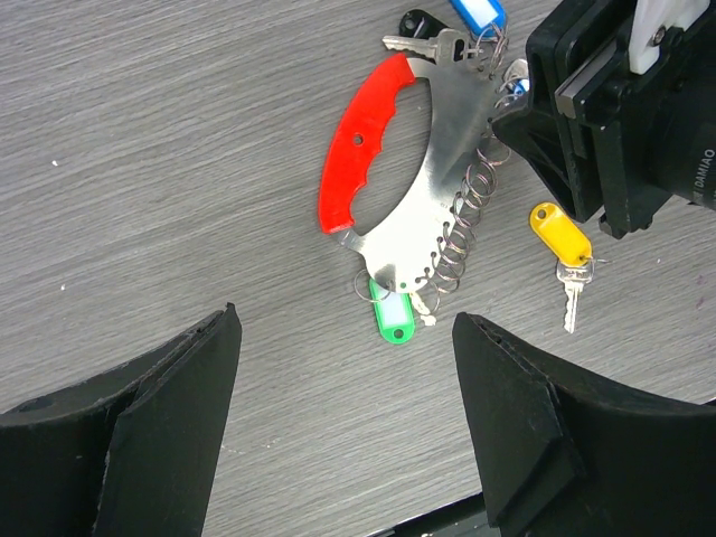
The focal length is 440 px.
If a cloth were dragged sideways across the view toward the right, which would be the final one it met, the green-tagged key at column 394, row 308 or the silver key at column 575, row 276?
The silver key
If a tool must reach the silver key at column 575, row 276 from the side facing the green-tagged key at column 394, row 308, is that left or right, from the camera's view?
Left
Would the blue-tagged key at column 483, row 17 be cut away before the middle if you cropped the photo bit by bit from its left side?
No
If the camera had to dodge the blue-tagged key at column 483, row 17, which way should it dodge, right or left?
Left
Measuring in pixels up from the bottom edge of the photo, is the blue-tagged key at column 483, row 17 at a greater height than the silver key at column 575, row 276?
Yes
